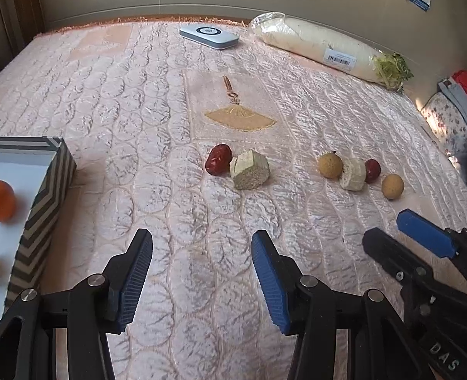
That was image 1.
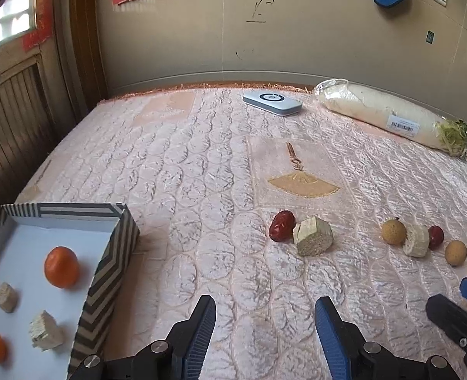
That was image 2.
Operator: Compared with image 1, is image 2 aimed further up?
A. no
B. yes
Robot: B
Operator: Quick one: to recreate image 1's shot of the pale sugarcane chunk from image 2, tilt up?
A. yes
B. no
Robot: B
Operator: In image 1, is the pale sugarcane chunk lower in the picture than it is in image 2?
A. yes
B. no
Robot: B
